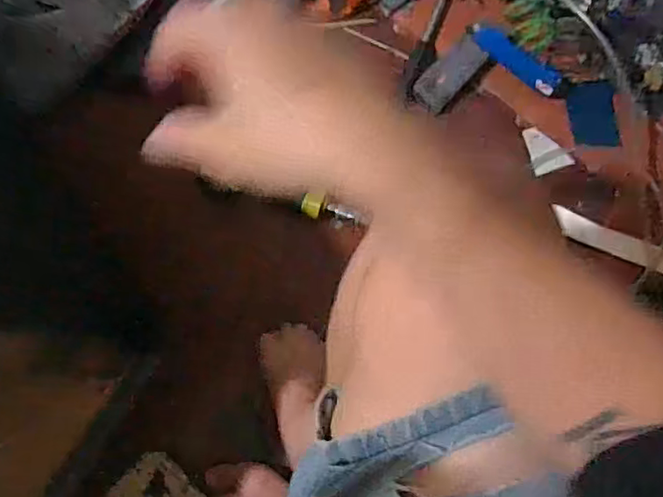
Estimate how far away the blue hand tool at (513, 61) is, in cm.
72.9
